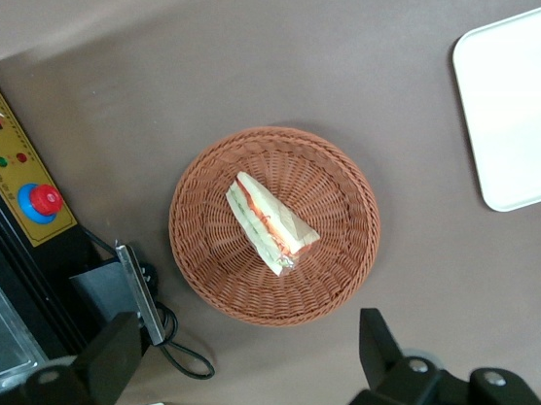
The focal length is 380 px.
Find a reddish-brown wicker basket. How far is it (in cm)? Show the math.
Pixel: (302, 169)
Endpoints: (201, 154), (347, 299)
Size in the image = √((347 - 201)² + (299 - 154)²) = 206 px
Actual size ≈ 28.7 cm
Distance from the camera = focal length × actual size / size in the image = 380 × 28.7 / 206 = 52.9 cm
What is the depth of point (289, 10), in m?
0.504
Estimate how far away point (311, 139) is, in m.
0.489
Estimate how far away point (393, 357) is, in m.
0.113
